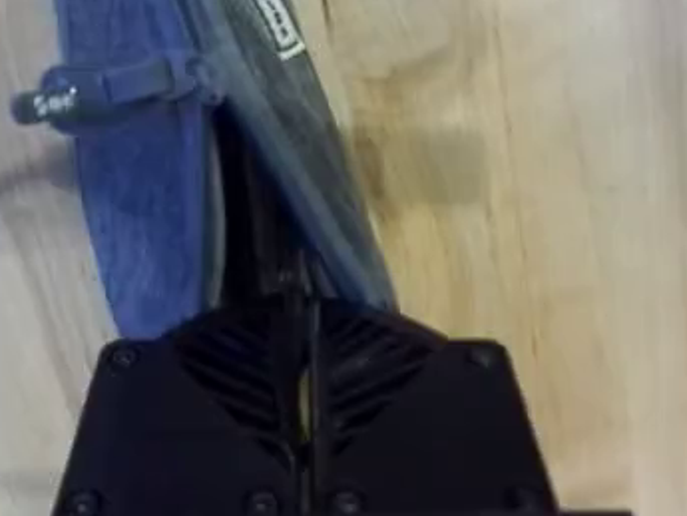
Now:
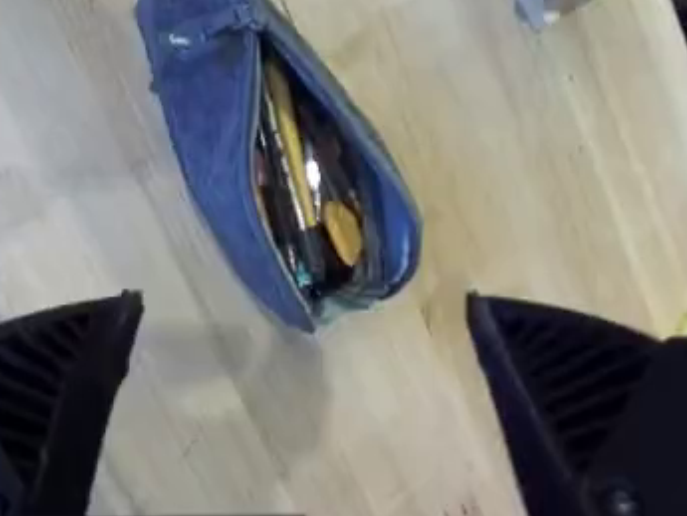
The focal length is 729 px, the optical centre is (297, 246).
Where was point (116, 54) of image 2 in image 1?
[8, 29]
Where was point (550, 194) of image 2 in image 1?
out of view
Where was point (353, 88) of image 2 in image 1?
[412, 141]
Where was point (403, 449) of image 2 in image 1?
out of view
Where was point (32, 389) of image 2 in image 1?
on the gripper
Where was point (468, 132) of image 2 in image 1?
[595, 239]
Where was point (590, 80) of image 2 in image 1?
out of view
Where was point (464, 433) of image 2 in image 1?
out of view
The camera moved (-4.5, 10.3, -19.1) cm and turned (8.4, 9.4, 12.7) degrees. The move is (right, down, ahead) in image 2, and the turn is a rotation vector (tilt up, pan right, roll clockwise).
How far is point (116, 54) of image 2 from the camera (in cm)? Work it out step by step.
In image 1: (8, 29)
Lens distortion: small
Corrected for the turn = (8, 29) rotated by (-8.4, -9.4, -12.7) degrees = (-163, 213)
Disparity in x = -163 − 116 = -279 px
Pixels from centre = -163 − 297 = -460 px
Depth = (focal length × move right − pixels from centre × move ahead) ÷ disparity = (729 × (-4.5) − (-460) × (-19.1)) ÷ (-279) = (-3280.5 − 8786) ÷ (-279) = -12066.5 ÷ (-279) = 43.2 cm
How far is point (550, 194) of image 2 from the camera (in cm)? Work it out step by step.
In image 1: out of view, so can't triangulate
Depth by eye ≈ 54.2 cm
